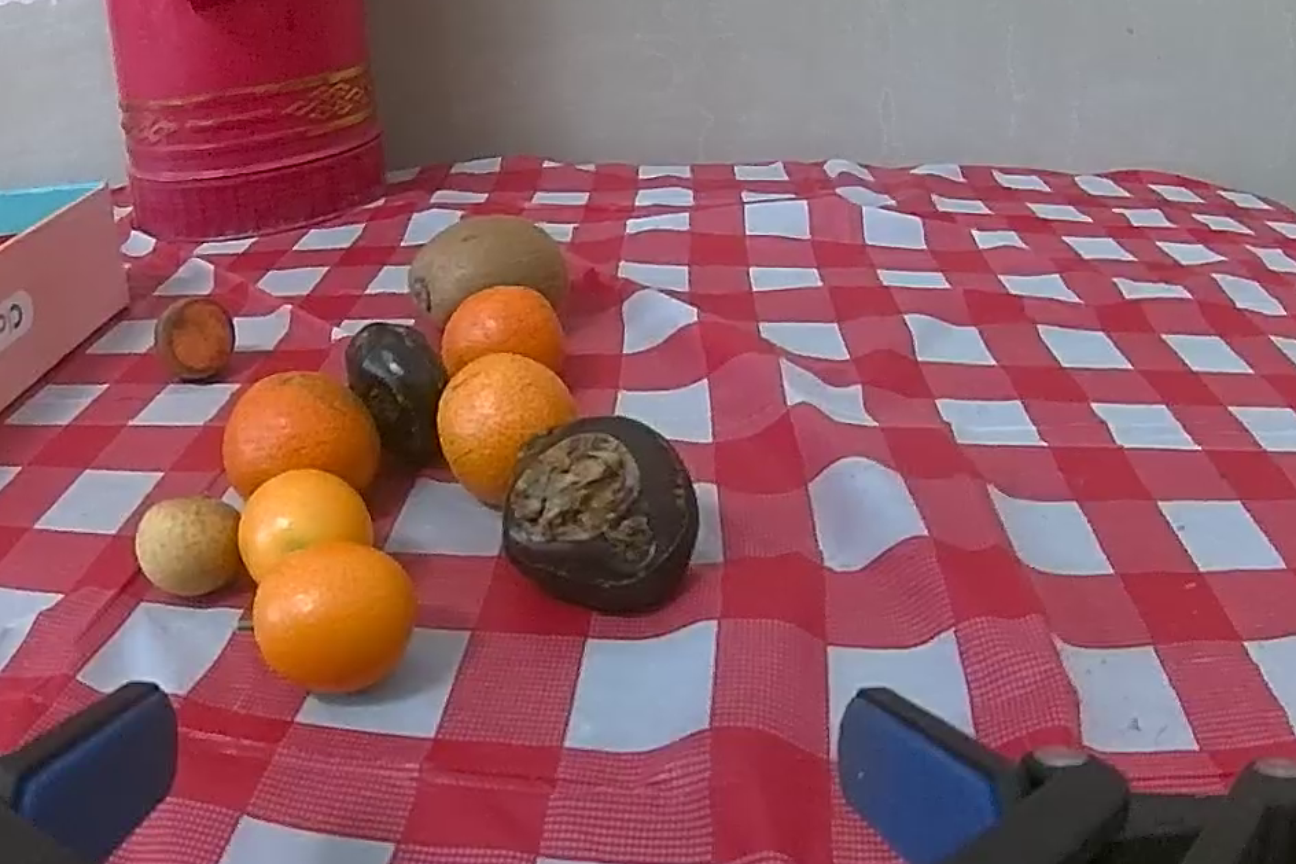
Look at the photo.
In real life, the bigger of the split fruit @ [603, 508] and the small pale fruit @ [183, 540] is the split fruit.
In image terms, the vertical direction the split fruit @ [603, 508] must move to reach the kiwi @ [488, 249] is up.
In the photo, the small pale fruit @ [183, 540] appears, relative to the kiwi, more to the left.
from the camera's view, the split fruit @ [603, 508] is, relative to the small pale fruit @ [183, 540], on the right.
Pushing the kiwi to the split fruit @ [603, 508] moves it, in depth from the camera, closer
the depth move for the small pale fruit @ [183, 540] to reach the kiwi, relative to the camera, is farther
